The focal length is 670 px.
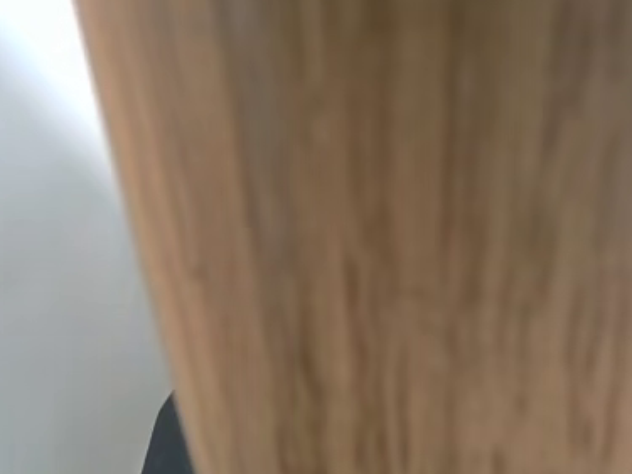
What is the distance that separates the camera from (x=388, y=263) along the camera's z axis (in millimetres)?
51

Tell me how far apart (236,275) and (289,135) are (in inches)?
0.50

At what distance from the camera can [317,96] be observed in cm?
4.6

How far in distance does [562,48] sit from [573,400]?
3.0 cm

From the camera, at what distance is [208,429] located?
62 millimetres

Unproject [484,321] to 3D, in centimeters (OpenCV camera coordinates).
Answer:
(1.3, 0.7, 5.3)

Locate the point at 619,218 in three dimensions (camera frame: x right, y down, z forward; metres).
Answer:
(0.022, -0.001, 0.048)

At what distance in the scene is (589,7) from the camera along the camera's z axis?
4.1 centimetres

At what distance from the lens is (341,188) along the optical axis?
1.93 inches

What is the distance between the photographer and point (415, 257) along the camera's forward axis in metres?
0.05

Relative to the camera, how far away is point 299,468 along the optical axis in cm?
6.3

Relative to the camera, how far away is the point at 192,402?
0.201 ft

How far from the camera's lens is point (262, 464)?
0.06 m

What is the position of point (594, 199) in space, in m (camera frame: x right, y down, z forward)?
(0.020, -0.003, 0.048)

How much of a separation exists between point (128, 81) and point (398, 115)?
0.064 ft

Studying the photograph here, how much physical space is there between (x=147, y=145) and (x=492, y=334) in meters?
0.03
